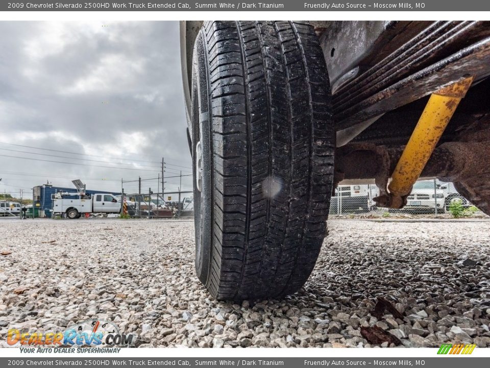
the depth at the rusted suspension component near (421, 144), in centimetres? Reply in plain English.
The camera is 107.7 centimetres from the rusted suspension component near (421, 144).

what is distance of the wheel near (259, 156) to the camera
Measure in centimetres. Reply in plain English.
95.5 centimetres.

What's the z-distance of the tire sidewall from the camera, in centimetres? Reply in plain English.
Somewhere near 101.5 centimetres.

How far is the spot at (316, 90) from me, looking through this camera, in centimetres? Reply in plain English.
The spot at (316, 90) sits about 99.1 centimetres away.

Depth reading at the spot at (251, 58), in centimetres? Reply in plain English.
That's 99.4 centimetres.

